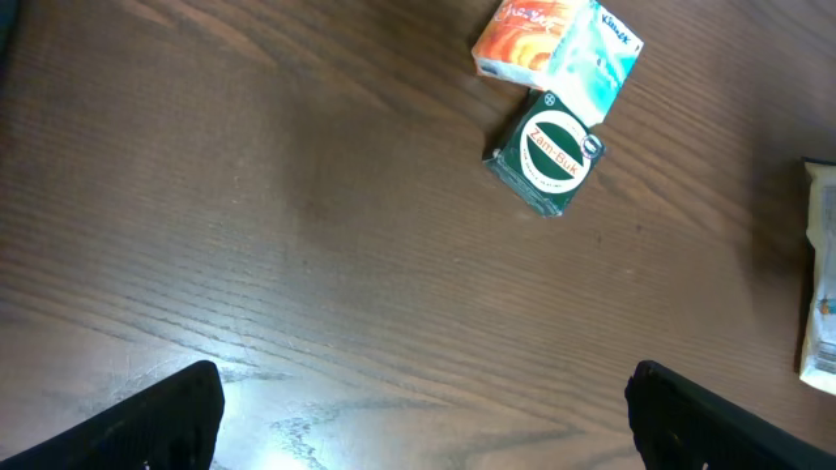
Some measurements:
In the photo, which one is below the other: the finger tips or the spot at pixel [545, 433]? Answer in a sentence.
The spot at pixel [545, 433] appears below the finger tips in the photo.

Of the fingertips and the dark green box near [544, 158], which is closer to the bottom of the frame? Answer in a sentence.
The fingertips are closer to the bottom edge than the dark green box near [544, 158].

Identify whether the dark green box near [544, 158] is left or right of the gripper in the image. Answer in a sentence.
To reach the dark green box near [544, 158], the hand has to go right.

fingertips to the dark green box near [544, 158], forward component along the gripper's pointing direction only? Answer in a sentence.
For the fingertips to be even with the dark green box near [544, 158], the arm must advance 20.8 centimetres.

